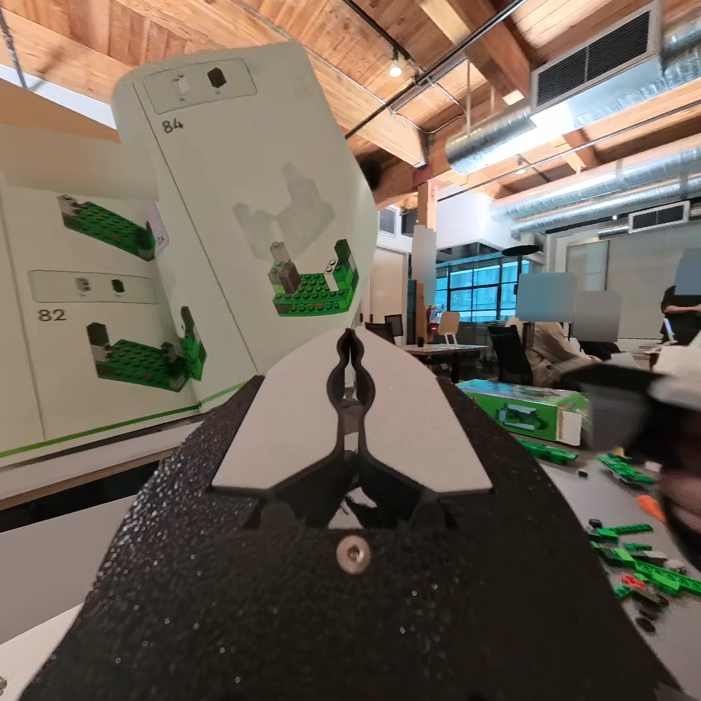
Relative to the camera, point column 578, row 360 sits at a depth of 83 in.
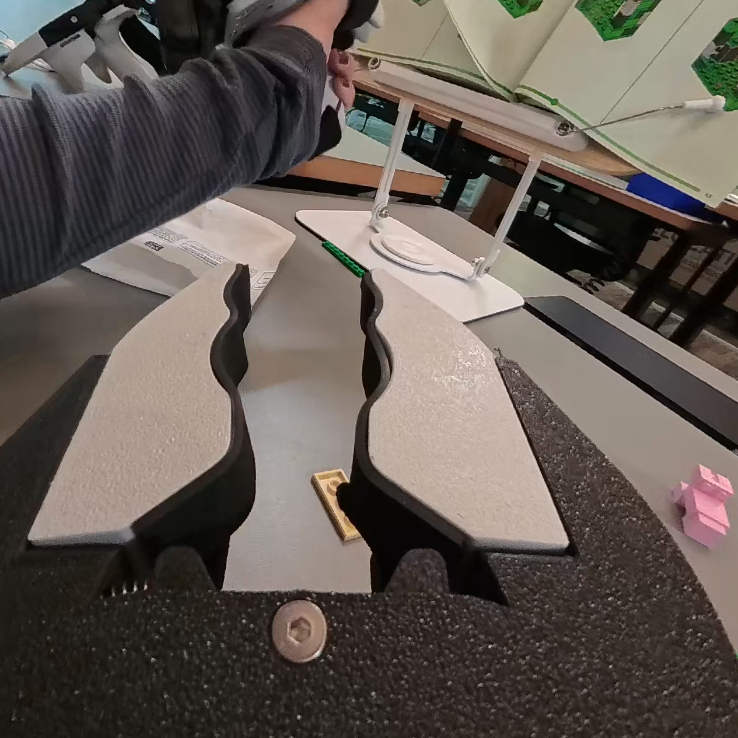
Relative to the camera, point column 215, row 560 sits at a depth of 7 in.
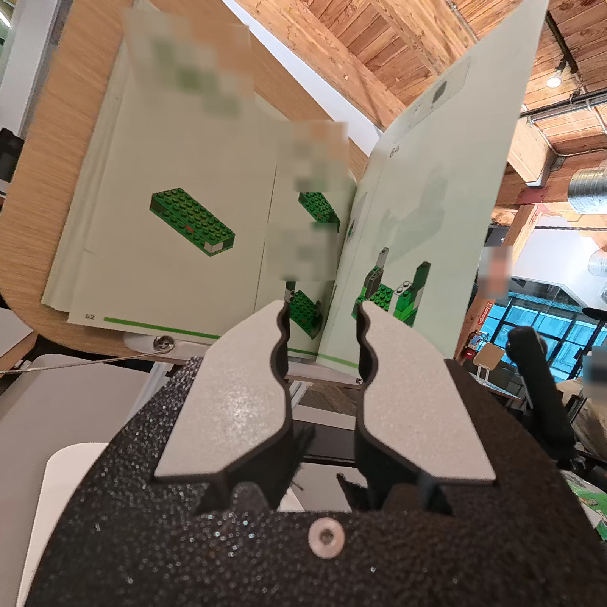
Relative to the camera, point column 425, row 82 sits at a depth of 137 in.
